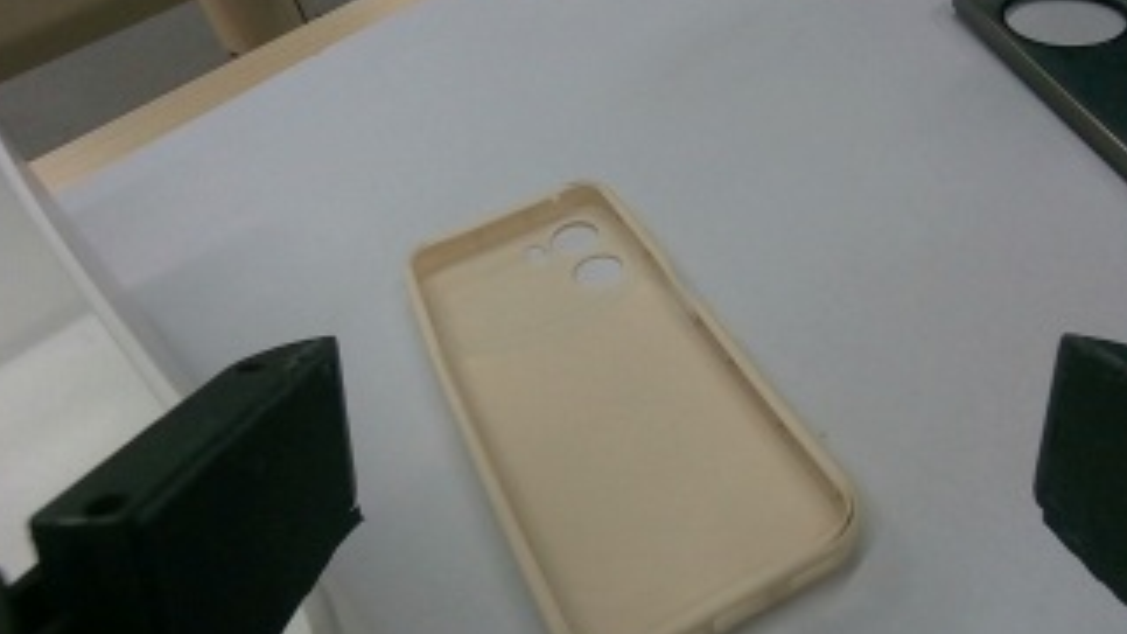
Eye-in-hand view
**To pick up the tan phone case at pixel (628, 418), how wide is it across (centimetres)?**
8.2 centimetres

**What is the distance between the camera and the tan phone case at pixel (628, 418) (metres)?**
0.224 metres

